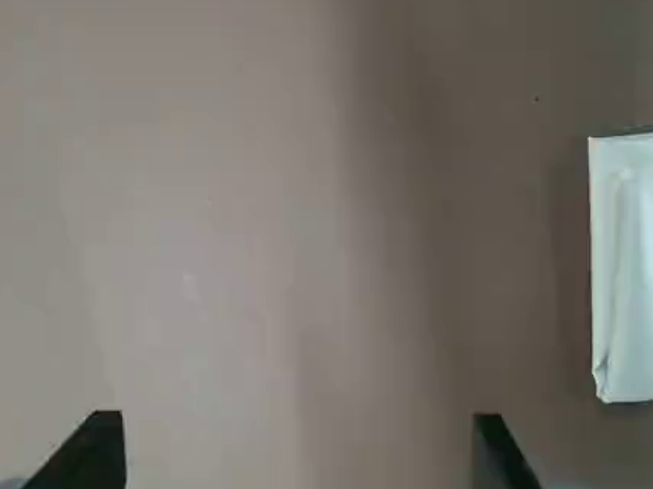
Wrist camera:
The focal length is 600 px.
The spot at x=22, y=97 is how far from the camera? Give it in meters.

0.51 m.

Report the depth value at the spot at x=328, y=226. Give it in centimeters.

54 cm.

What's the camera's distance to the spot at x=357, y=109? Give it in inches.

20 in.

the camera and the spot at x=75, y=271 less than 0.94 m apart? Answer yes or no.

Yes.

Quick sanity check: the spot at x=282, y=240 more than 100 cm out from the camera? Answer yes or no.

No.

